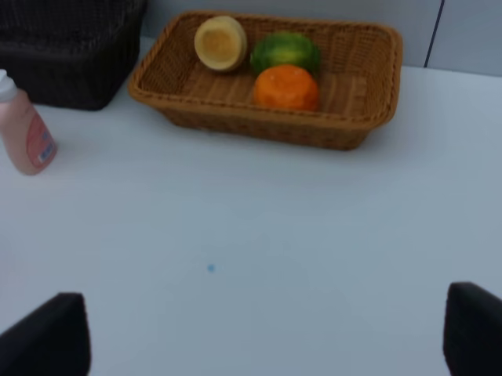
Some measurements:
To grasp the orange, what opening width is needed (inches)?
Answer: 2.8 inches
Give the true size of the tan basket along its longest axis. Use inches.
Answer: 11.6 inches
